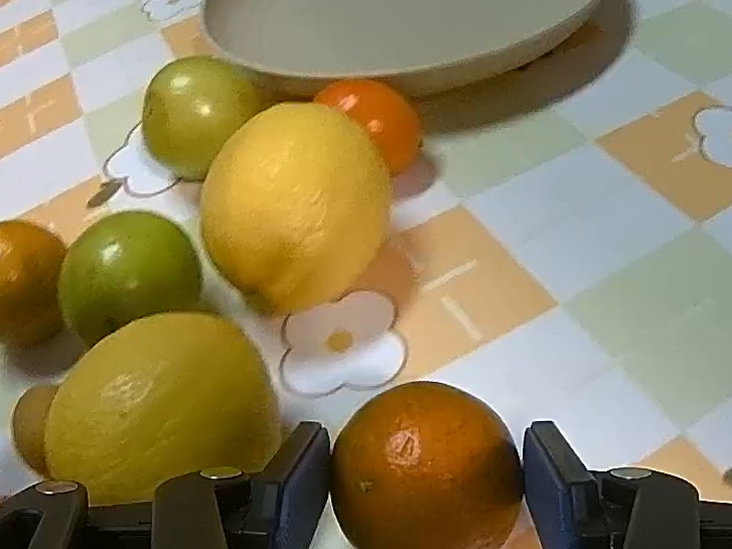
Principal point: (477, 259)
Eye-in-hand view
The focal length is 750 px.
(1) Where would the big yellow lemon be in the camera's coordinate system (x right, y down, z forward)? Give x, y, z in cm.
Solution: (-3.6, -1.6, 20.2)
